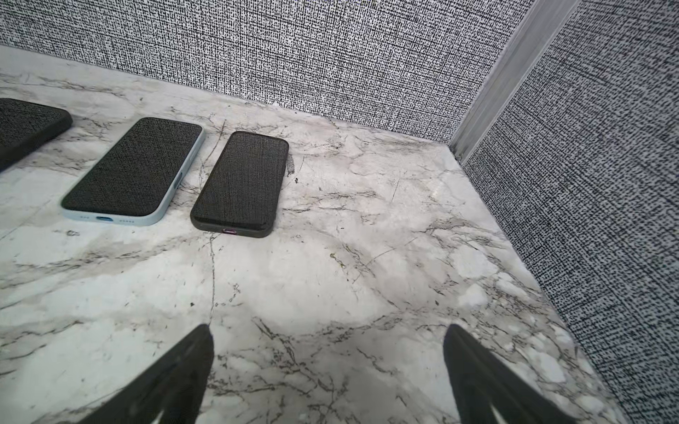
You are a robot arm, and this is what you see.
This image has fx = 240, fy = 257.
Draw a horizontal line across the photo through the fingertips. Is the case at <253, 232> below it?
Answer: No.
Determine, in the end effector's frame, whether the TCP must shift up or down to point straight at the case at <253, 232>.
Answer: Go down.
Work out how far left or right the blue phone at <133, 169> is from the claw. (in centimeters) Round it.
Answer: That's 19cm left.
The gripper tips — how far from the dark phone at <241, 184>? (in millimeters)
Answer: My estimate: 198mm.
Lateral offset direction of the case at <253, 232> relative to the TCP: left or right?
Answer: Easy: left.
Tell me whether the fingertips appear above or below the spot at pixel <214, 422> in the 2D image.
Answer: The fingertips appear above the spot at pixel <214, 422> in the 2D image.
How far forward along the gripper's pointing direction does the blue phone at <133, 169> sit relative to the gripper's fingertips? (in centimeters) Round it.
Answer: 16cm.
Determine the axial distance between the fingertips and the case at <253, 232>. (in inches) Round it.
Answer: About 5in, forward only.
